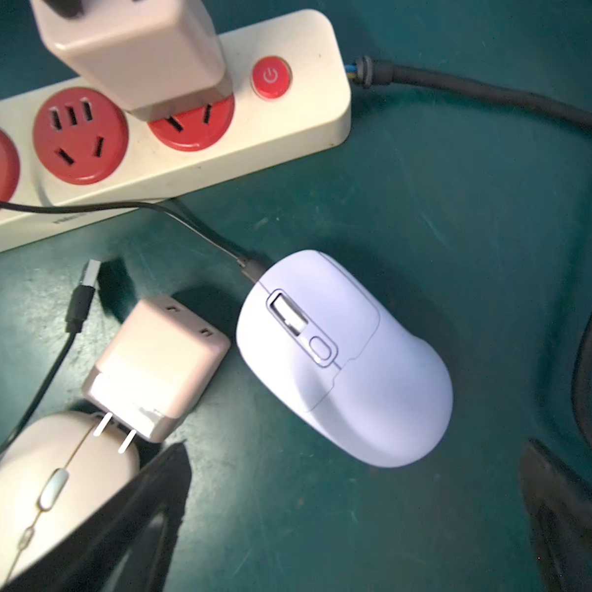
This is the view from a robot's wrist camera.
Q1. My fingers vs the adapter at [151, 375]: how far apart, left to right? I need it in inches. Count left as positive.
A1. +3.3

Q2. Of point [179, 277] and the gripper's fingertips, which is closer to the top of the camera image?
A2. point [179, 277]

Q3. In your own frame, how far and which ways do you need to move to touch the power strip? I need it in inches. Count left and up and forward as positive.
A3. [+1.1, +3.1, +3.8]

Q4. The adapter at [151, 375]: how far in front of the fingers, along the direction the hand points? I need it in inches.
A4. 1.8

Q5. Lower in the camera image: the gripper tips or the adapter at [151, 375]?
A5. the gripper tips

